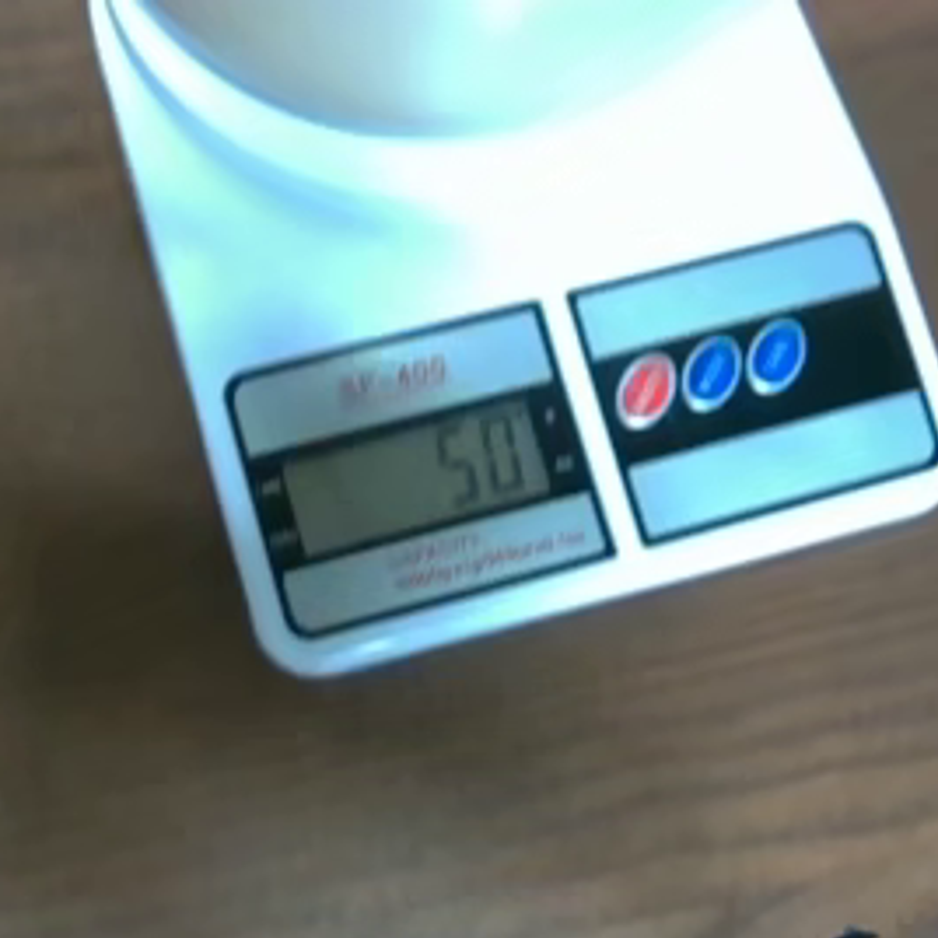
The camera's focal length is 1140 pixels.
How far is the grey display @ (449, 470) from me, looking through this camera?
227 mm
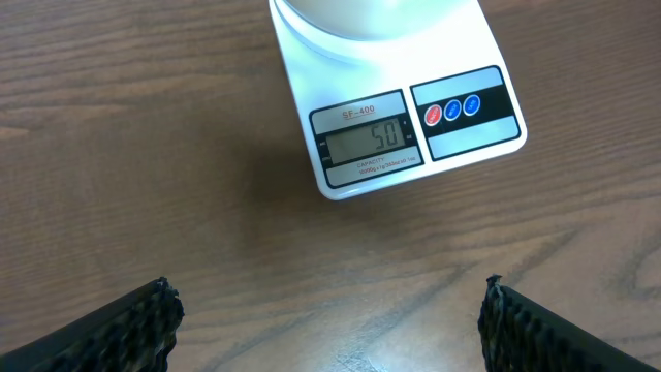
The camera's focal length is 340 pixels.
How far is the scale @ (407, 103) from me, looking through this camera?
231 mm
